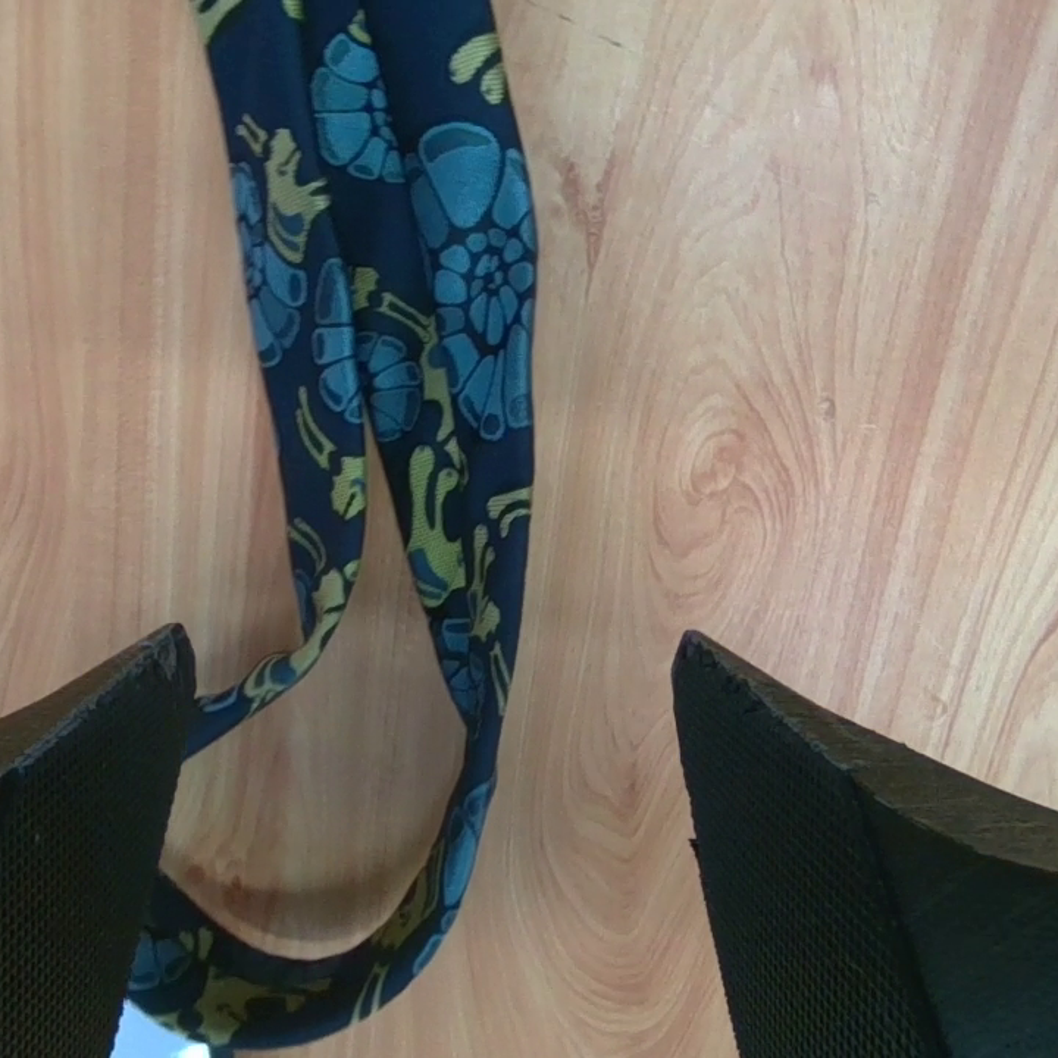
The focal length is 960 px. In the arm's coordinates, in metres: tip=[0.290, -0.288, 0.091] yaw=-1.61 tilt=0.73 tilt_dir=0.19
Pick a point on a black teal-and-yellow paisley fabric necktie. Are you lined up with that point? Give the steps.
Black teal-and-yellow paisley fabric necktie: at (360, 85)
Going straight down, the gripper lands at: (486, 582)
Offset right in the picture ≈ -0.030 m
Offset up in the picture ≈ 0.103 m
Picture right, in the arm's axes = (cos(yaw), sin(yaw)) = (cos(-1.61), sin(-1.61)) = (-0.039, -0.999)
Picture up, in the arm's axes = (-sin(yaw), cos(yaw)) = (0.999, -0.039)
Move = offset right × picture right + offset up × picture up = -0.030 × (-0.039, -0.999) + 0.103 × (0.999, -0.039) = (0.104, 0.026) m
Target = tip + move = (0.290, -0.288) + (0.104, 0.026) = (0.394, -0.262) m
Distance to move = √(0.104² + 0.026²) = 0.107 m
Lined up (within 0.02 m)? 0.107 ≥ 0.02, so no
